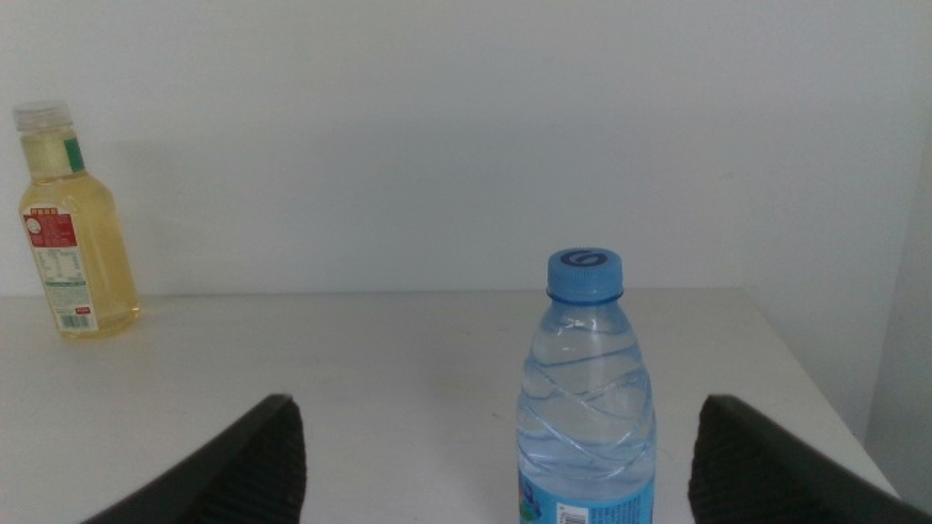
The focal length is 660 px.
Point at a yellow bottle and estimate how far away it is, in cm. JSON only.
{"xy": [73, 224], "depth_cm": 55.8}
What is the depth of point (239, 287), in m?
0.69
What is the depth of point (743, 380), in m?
0.50
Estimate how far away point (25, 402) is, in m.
0.51
